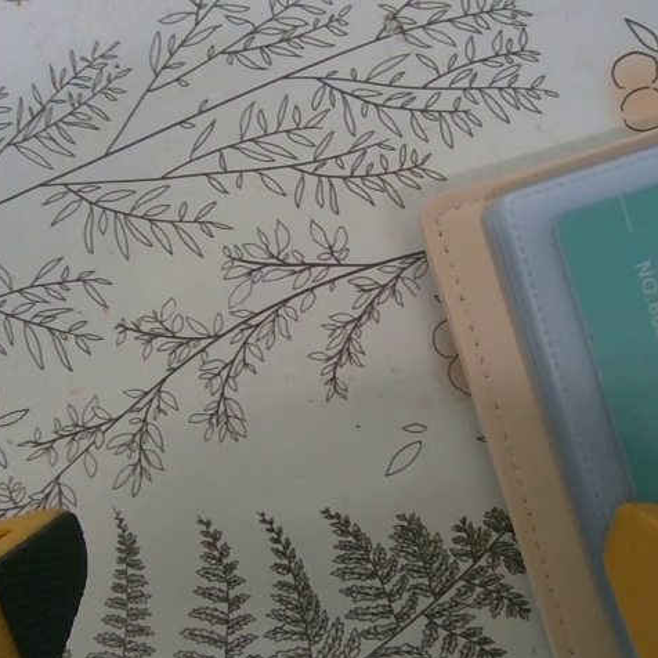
[INFO] gripper line-up move for the card holder @ [582, 635]: 45 millimetres to the right; 24 millimetres down
